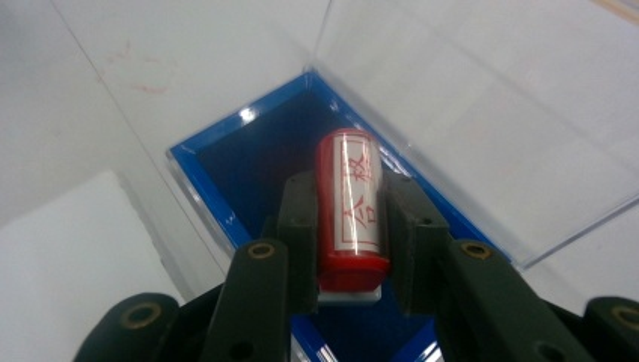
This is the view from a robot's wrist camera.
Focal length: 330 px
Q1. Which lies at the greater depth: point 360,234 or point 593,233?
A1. point 593,233

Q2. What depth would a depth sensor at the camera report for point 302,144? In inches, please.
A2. roughly 6.0 inches

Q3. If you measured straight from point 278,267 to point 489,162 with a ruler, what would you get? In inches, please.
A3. roughly 5.7 inches

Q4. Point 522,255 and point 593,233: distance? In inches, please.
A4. roughly 1.5 inches

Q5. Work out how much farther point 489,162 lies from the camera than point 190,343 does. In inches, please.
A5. roughly 4.2 inches

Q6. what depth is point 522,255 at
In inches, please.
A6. roughly 5.7 inches

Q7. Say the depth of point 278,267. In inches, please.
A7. roughly 2.5 inches

